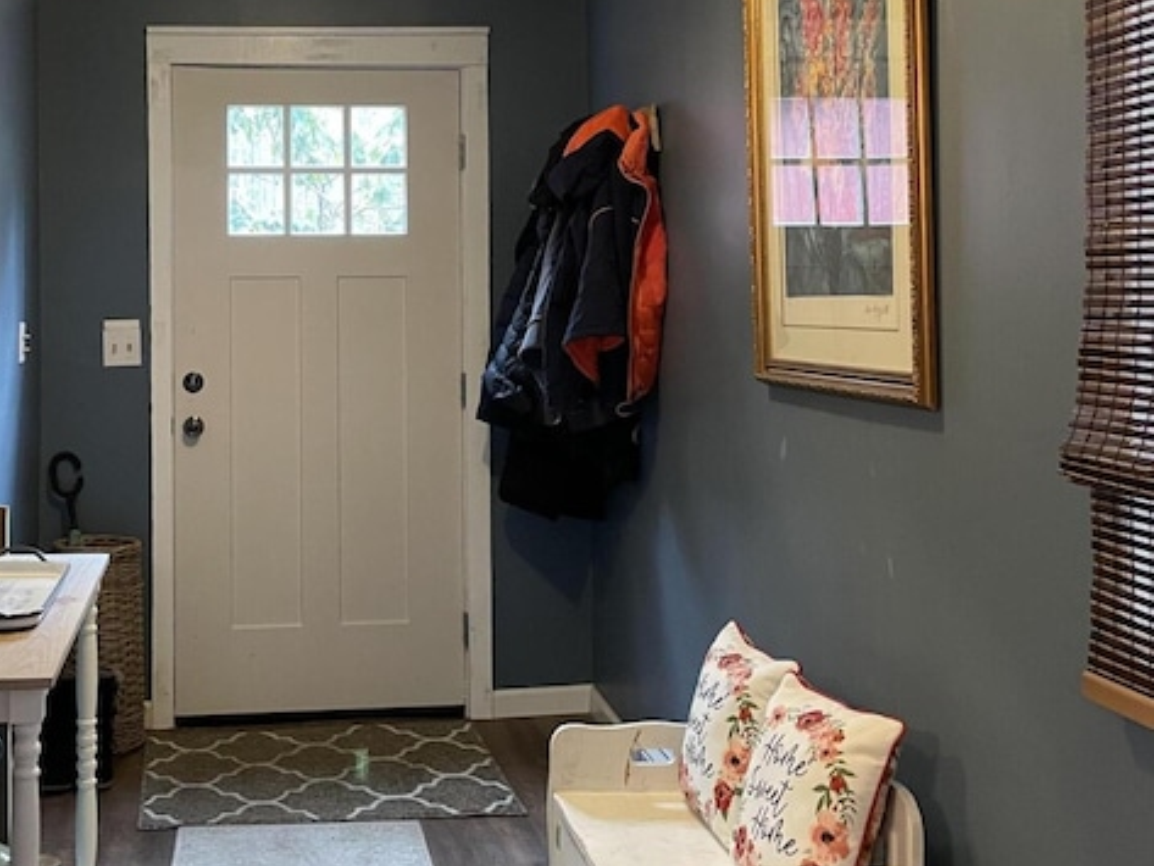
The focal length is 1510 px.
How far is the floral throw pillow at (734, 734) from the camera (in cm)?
261.3
